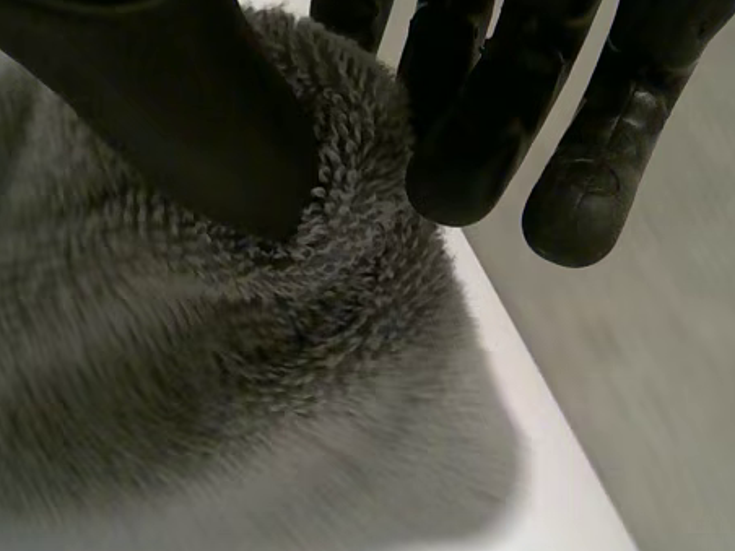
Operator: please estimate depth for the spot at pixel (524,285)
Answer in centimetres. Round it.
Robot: 67 cm.
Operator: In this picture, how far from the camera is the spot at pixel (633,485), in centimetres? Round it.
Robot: 61 cm.
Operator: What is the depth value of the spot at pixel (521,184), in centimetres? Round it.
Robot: 67 cm.
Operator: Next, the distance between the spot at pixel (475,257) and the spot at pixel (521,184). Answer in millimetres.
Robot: 91 mm.
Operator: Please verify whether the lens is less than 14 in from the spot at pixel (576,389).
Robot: No.
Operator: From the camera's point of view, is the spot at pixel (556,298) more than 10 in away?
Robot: Yes.
